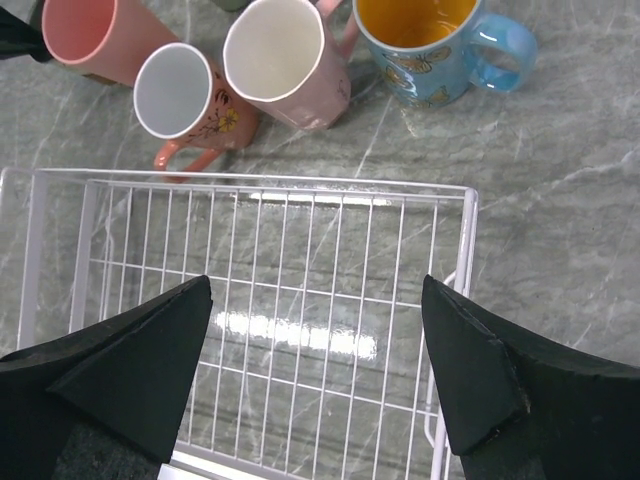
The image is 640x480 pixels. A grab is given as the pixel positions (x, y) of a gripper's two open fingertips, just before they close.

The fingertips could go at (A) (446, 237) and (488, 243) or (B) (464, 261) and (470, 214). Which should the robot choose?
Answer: A

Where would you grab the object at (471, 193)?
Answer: [[442, 235], [493, 240]]

